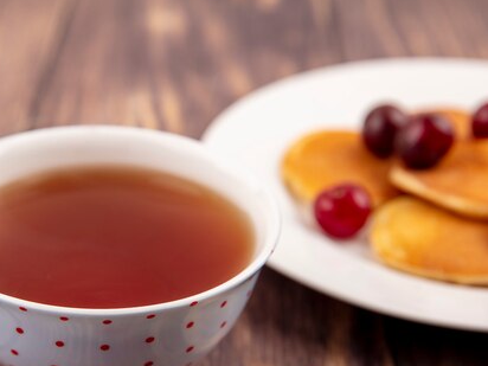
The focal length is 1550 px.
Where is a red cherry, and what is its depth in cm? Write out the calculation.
Position in the image: (342, 210)
Endpoints: (319, 225), (367, 193)
Size in the image = √((367 - 319)² + (225 - 193)²) = 58 px
Real size ≈ 2.1 cm
Distance = focal length × real size / size in the image = 1550 × 2.1 / 58 = 56.1 cm
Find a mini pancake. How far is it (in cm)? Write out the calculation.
Position in the image: (335, 166)
Endpoints: (283, 159), (387, 174)
Size in the image = √((387 - 283)² + (174 - 159)²) = 105 px
Real size ≈ 4.0 cm
Distance = focal length × real size / size in the image = 1550 × 4.0 / 105 = 59.0 cm
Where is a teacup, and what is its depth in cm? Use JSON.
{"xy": [65, 335], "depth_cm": 43.1}
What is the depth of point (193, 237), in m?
0.487
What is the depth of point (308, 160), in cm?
59.2
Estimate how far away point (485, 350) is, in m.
0.509
